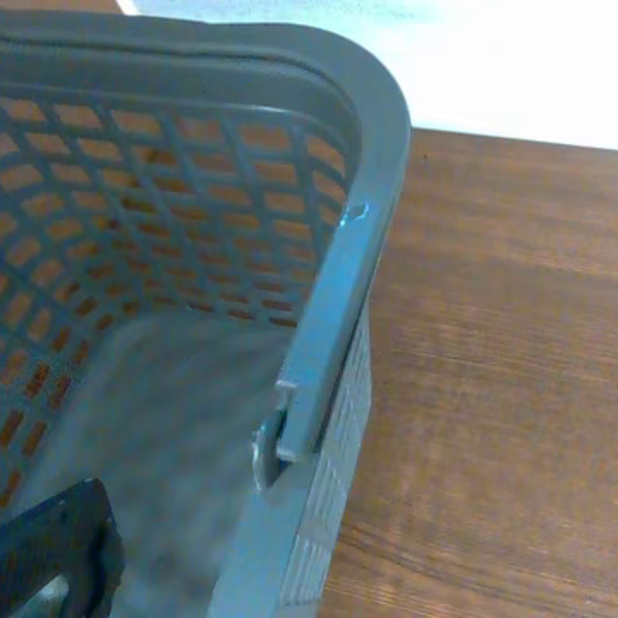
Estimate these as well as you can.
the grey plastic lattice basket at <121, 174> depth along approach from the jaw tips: 26.6 centimetres
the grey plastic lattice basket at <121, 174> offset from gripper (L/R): 16.4 centimetres to the left
